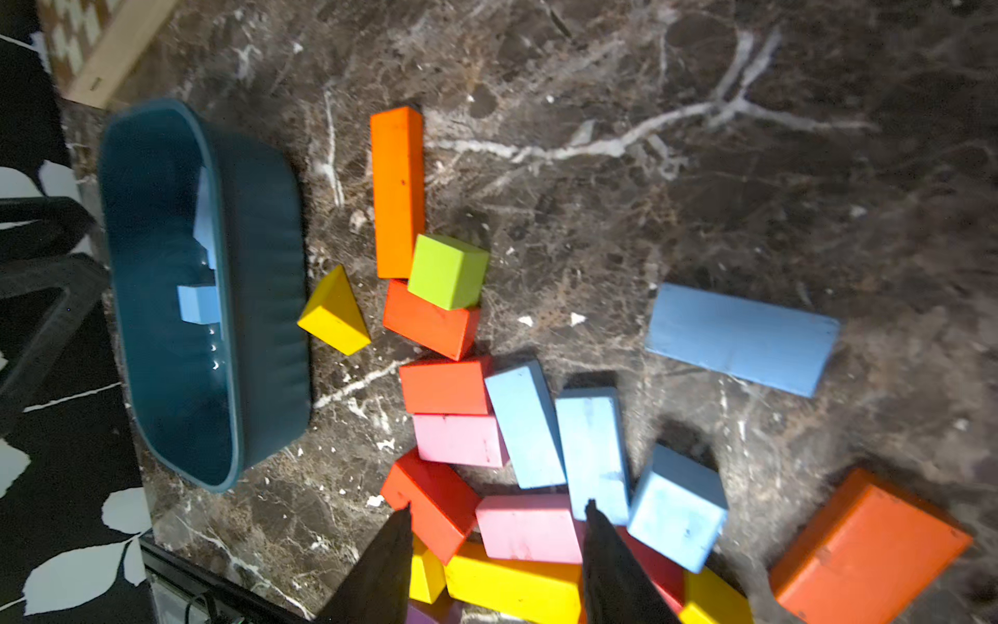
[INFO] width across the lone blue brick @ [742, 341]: 2.9 cm
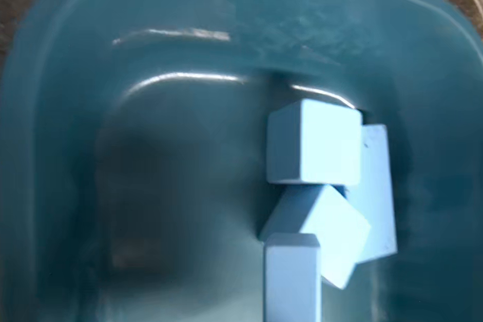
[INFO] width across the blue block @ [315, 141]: 4.0 cm
